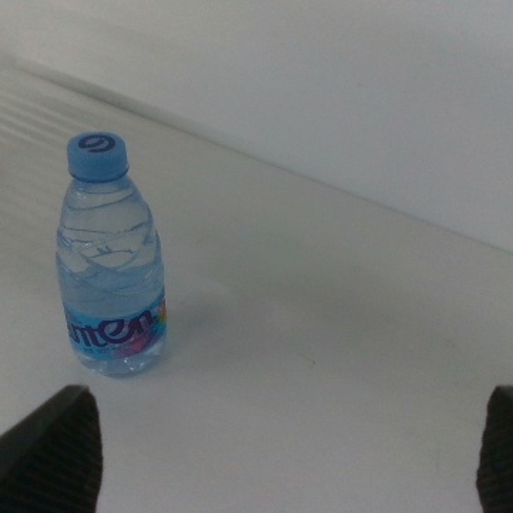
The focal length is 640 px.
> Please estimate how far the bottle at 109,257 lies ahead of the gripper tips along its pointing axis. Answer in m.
0.252m along the approach axis.
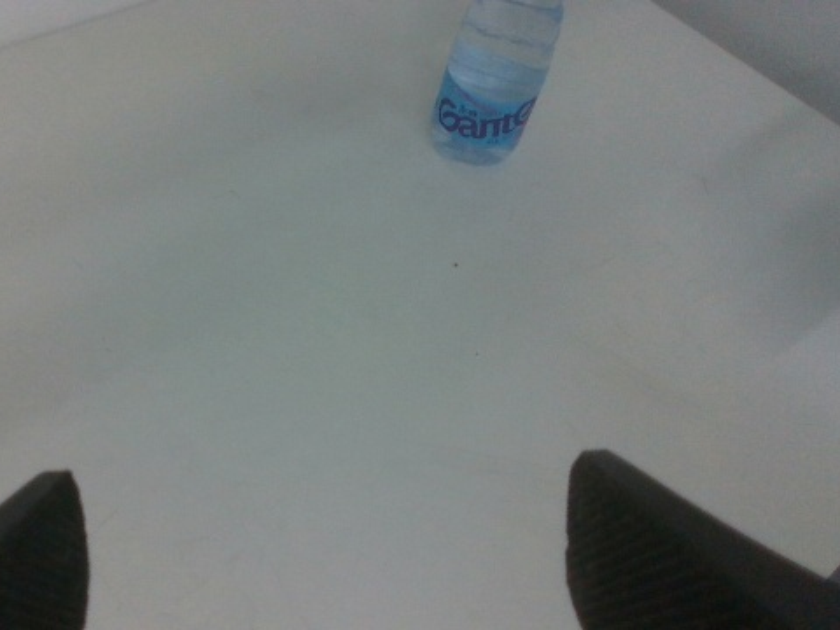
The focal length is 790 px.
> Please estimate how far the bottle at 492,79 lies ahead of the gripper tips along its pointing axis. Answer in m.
0.414m along the approach axis.
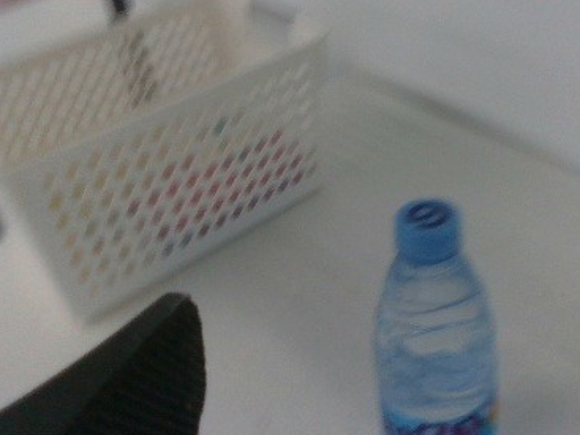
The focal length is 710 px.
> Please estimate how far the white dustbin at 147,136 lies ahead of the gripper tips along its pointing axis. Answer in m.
0.362m along the approach axis.
